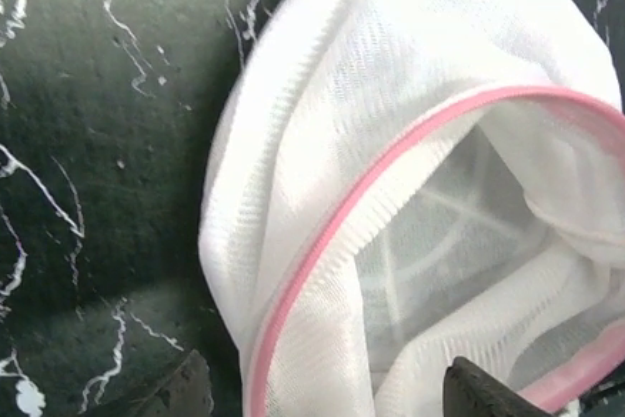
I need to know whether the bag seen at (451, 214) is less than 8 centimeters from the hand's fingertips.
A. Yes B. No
B
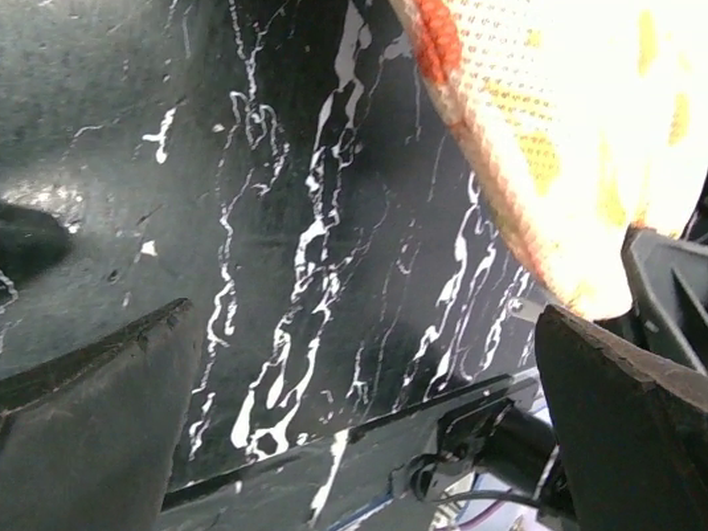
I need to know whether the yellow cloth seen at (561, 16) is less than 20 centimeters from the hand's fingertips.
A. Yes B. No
A
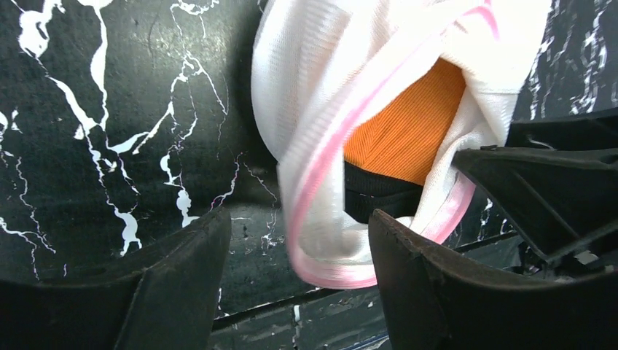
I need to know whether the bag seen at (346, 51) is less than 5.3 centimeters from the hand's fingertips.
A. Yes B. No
B
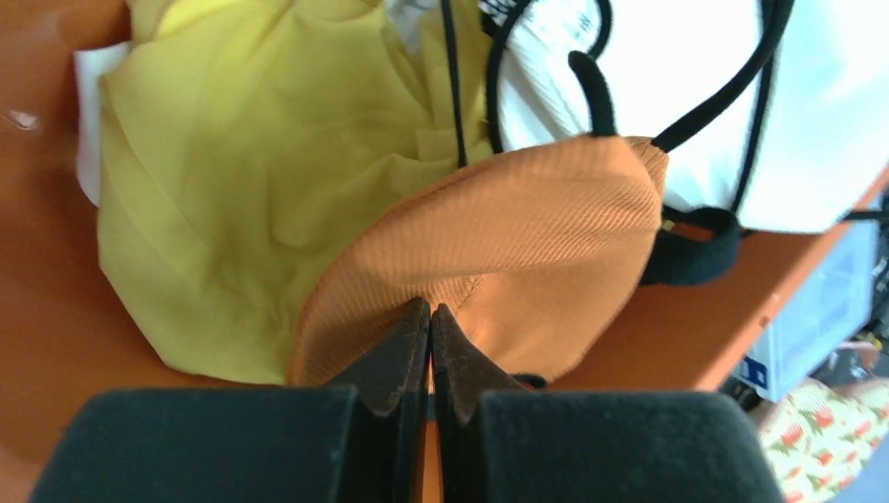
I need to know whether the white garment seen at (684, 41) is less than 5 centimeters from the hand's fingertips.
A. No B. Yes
A
